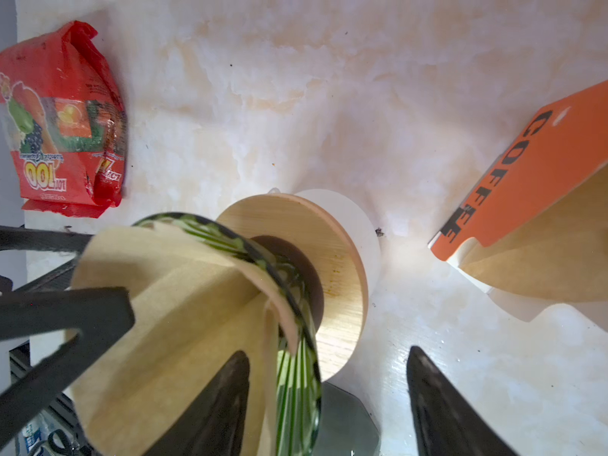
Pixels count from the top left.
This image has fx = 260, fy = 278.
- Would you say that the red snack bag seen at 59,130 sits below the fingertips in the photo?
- No.
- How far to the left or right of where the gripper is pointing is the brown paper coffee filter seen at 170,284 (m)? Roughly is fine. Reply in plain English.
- The arm's lateral step to align the jaws with the brown paper coffee filter seen at 170,284 is 0.06m to the left.
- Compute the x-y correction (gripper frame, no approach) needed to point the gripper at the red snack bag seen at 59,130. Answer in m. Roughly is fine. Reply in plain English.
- To line the gripper up with the red snack bag seen at 59,130 in its own frame, it should move 0.27m to the left and 0.04m up.
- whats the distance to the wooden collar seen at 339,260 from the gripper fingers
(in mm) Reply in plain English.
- Measured at the fingertips, my distance to the wooden collar seen at 339,260 is 41mm.
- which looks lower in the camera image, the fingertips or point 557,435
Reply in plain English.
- In the camera image, point 557,435 appears lower than the fingertips.
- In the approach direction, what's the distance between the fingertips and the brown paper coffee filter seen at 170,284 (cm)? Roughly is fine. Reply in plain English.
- Along where the gripper points, the separation between its tips and the brown paper coffee filter seen at 170,284 is 2cm.
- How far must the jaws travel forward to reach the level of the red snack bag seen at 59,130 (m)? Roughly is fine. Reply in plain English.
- Only counting the approach direction, the red snack bag seen at 59,130 is forward of the fingertip plane by 0.21m.
